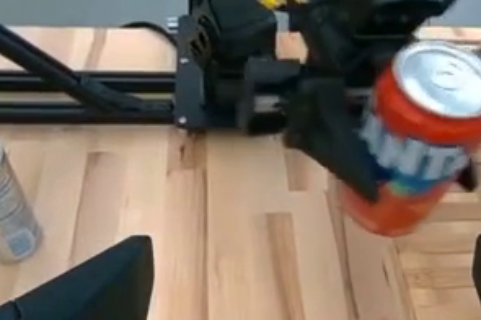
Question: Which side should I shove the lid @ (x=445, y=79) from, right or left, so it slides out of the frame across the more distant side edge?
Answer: right

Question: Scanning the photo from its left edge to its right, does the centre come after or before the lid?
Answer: before

